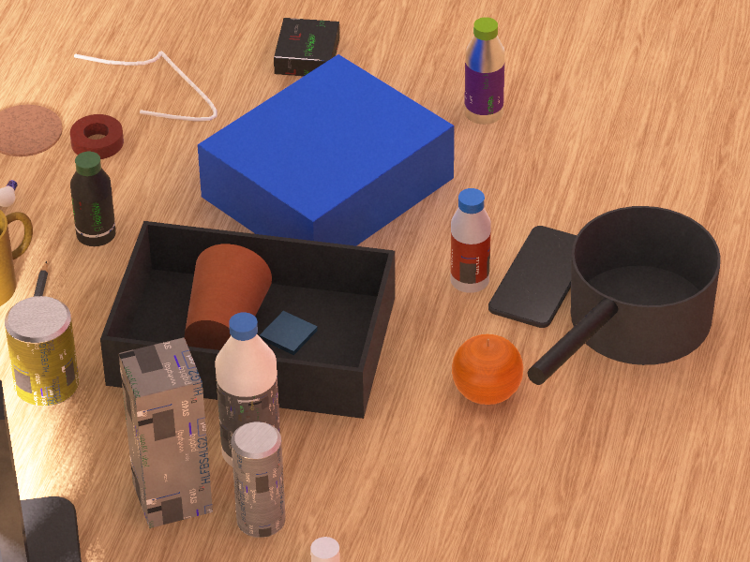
(1) Can you tell how far the phone near (536, 278) is from the camera?
A: 19.82 metres
B: 3.14 metres
C: 5.80 metres
D: 10.72 metres
Solution: B
(2) What is the depth value of pixel (466, 380)?
A: 2.96 metres
B: 6.43 metres
C: 4.36 metres
Solution: A
(3) From the camera, how far is the bottle near (92, 201)?
A: 5.80 metres
B: 1.71 metres
C: 3.15 metres
Solution: C
(4) Range to pixel (307, 233)?
A: 0.44 metres
B: 3.12 metres
C: 0.85 metres
D: 1.63 metres
Solution: B
